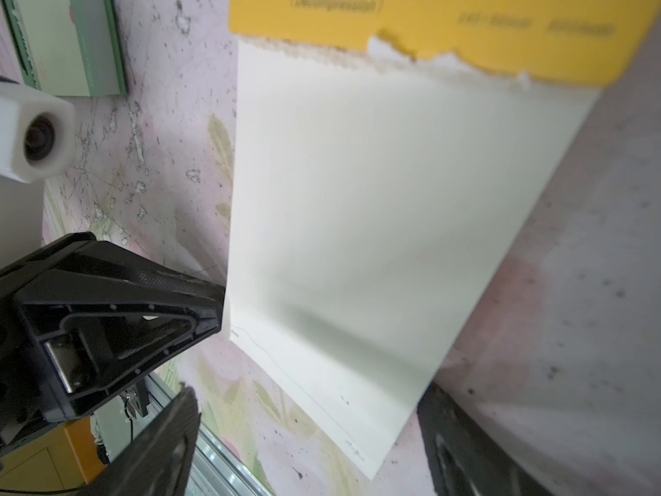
camera to pixel <79, 28> longer than camera to pixel <34, 74>? Reply YES or NO.
NO
Depth-wise, which is further back, pixel <548, 291> or pixel <51, 71>?
pixel <51, 71>
What's the length of the vector from pixel <34, 74> to pixel <79, 28>? A rough figure will do.
about 4 in
Which one's further back, pixel <67, 255> or pixel <532, 370>?
pixel <67, 255>
